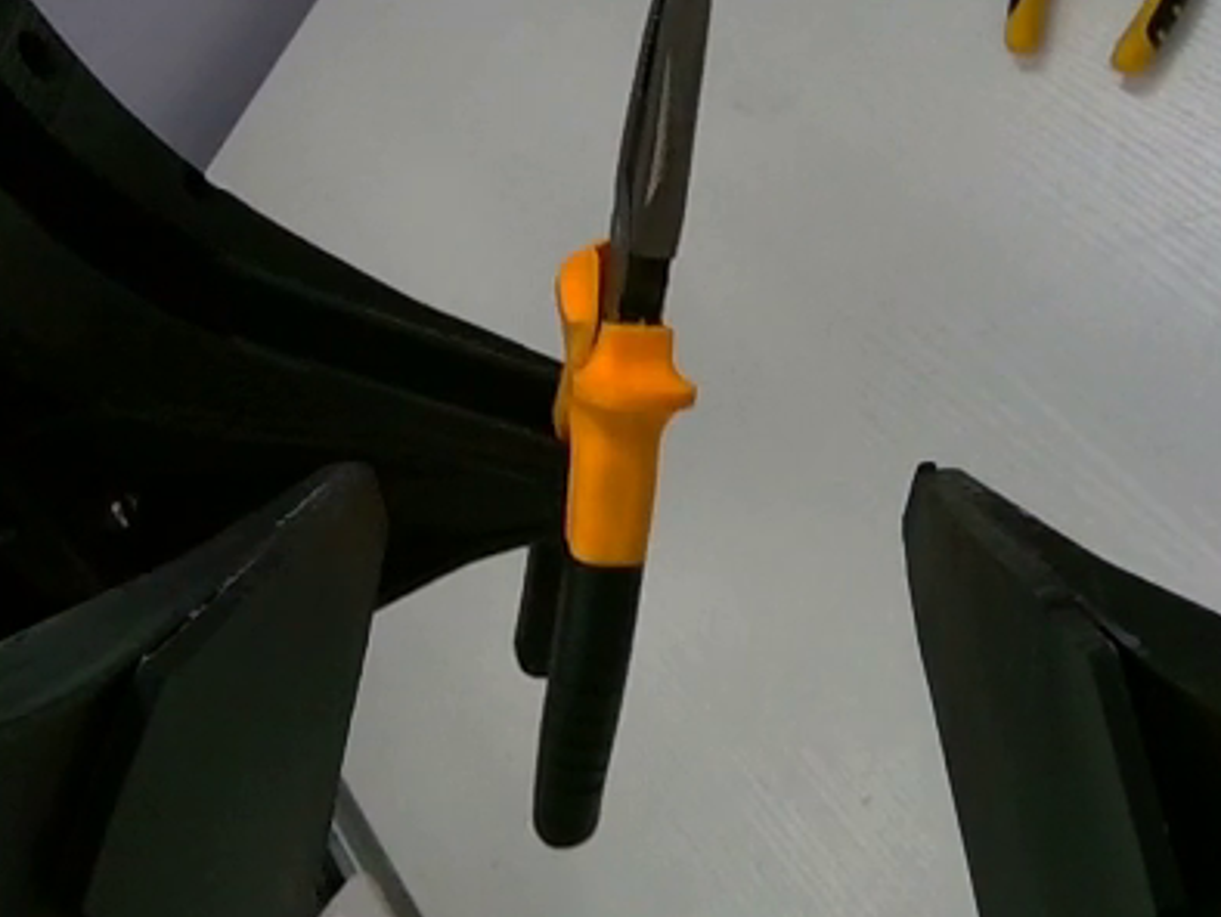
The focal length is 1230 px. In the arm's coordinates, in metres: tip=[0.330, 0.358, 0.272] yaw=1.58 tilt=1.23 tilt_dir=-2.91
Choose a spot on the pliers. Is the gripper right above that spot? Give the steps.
Pliers: at (624, 388)
Going straight down, the gripper lands at: (1126, 618)
Error right in the image ~ -0.011 m
Error up in the image ~ 0.017 m
Image right, in the arm's axes = (cos(yaw), sin(yaw)) = (cos(1.58), sin(1.58)) = (-0.009, 1.000)
Image up, in the arm's axes = (-sin(yaw), cos(yaw)) = (-1.000, -0.009)
Move = error right * image right + error up * image up = -0.011 * (-0.009, 1.000) + 0.017 * (-1.000, -0.009) = (-0.017, -0.011) m
New position = tip + move = (0.330, 0.358) + (-0.017, -0.011) = (0.313, 0.347) m
Length of the move = sqrt((-0.017)**2 + (-0.011)**2) = 0.02025 m
Lined up (within 0.02 m)? 0.02025 >= 0.02, so no
